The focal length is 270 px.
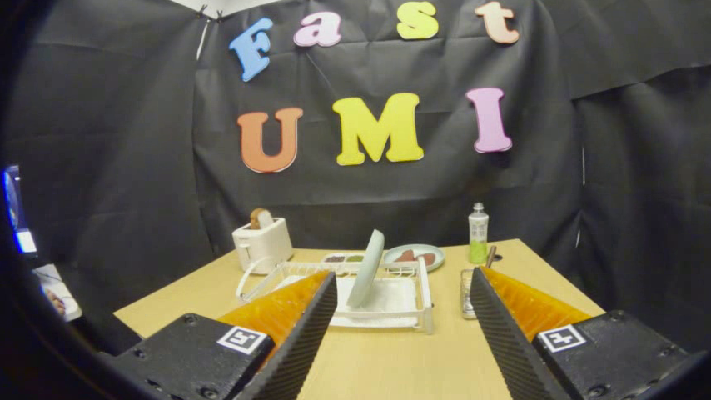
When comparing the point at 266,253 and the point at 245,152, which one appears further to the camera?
the point at 245,152

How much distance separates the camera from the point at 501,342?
0.281 ft

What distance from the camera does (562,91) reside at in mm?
811

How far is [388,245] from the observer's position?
3.581 feet

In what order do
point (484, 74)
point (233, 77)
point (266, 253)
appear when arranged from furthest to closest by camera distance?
point (233, 77) → point (484, 74) → point (266, 253)

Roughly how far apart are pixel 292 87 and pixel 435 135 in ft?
2.133

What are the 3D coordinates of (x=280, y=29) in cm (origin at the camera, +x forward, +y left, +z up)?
(98.9, 41.0, 89.1)

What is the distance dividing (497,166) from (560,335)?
104.1 cm

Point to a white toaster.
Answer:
[263, 243]

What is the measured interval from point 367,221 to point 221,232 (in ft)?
2.370

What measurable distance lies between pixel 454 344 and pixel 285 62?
1265 mm

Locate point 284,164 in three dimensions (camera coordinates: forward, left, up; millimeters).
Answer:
(1098, 304, 162)

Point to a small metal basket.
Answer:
[467, 293]

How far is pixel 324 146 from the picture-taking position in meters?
1.058

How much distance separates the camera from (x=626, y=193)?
576 millimetres

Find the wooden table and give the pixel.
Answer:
(398, 377)

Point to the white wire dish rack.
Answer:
(418, 312)

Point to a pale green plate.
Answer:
(367, 268)

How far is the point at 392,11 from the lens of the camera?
2.964ft

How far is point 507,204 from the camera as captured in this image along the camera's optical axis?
3.170ft

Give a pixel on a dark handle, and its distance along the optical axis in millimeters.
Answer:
(490,255), 704 millimeters

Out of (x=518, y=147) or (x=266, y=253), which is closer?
(x=266, y=253)

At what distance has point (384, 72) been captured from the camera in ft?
3.180
